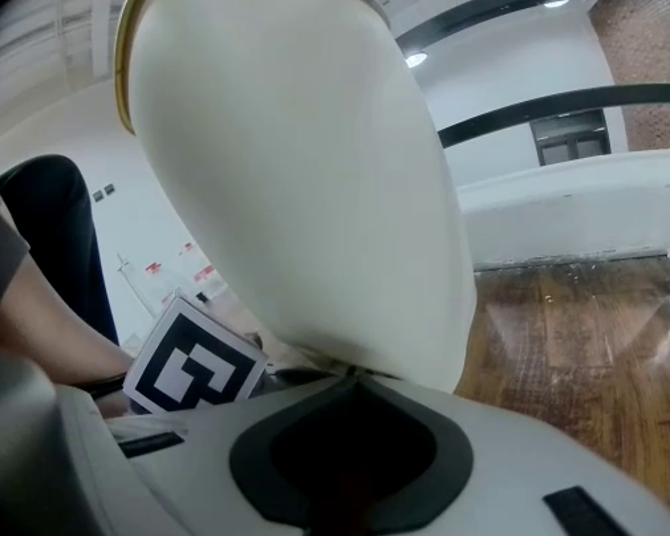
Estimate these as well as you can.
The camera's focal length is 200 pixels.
Say how much deeper the point at <523, 368> sits than the point at <304, 214>. No need to be exact.
=> 0.05 m
I need to know if the point at <519, 402> is closer than 0.3 m to the camera. True or false?
=> True
How far is the point at <295, 398> from where the picture was taken? No need to be exact.
=> 0.08 m
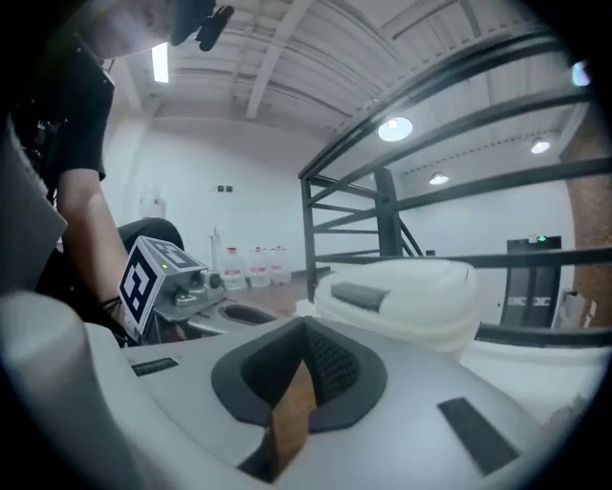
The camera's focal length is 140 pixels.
Say how much deeper the point at <272, 113> sits than the point at <222, 218>. No need to be exact.
=> 0.43 m
I need to know if the point at <295, 179> is closer than 1 m to the camera. True or false?
=> False
How far is the point at <268, 278> from where the picture was taken? No need to be exact.
=> 2.11 m
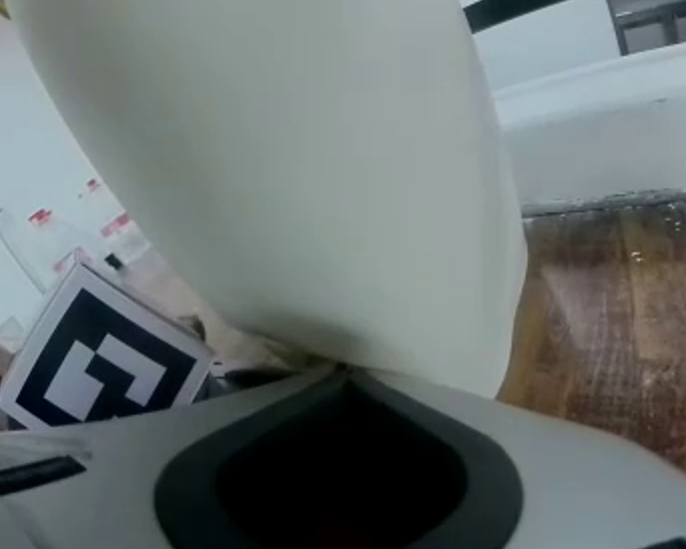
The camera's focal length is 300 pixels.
Say how much deeper the point at <558, 245> sits than the point at <524, 395>. No need to be exact.
=> 0.08 m
I need to know if the point at <526, 209> is closer than 0.1 m to the camera. True or false?
=> False
How far is the point at <580, 273> from where the picture was taken? No need to be exact.
=> 0.24 m
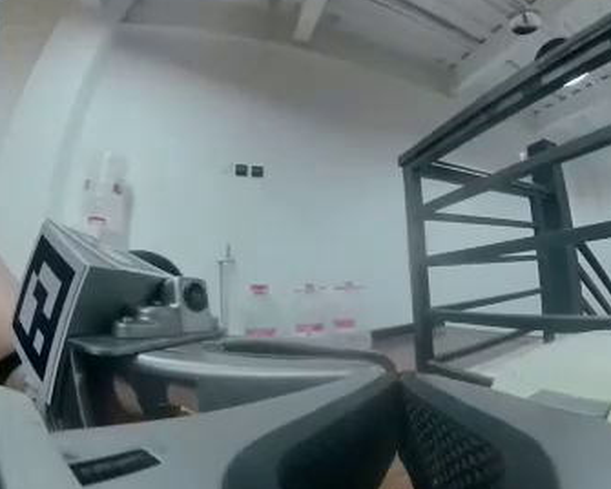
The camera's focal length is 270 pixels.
I need to know if the point at <371, 154> is closer than 4 m to the camera. True or false?
=> True
How far is the point at <453, 20> from where the picture was taken? No need to be exact.
=> 2.30 m
